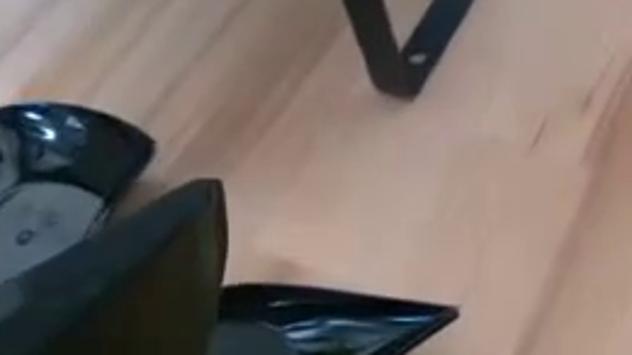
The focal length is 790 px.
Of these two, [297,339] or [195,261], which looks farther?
[297,339]

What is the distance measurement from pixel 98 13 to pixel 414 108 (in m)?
0.16

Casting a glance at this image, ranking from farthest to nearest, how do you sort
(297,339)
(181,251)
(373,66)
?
(373,66) > (297,339) > (181,251)

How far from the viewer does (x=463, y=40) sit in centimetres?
29.4

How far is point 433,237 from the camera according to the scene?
25.1 cm

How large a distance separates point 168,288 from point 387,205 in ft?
0.58

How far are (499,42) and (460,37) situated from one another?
15mm

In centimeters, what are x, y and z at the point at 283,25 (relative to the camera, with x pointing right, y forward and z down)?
(-1.3, 32.5, -6.3)

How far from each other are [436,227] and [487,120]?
0.147 ft

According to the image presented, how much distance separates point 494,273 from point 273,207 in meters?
0.08

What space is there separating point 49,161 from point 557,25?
0.19 m

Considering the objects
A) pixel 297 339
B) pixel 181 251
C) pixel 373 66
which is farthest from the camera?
pixel 373 66

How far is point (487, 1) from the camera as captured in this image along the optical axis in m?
0.30

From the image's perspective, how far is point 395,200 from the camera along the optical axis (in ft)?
0.86

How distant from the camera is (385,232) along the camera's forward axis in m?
0.26

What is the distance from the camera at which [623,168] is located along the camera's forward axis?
24.5 centimetres

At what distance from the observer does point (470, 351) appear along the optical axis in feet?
0.75

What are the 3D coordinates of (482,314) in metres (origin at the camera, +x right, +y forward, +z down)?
(0.049, 0.233, 0.040)

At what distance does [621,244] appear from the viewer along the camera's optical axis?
23.2cm

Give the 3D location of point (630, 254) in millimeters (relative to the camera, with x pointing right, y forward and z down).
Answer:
(94, 230, 23)

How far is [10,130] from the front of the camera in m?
0.29
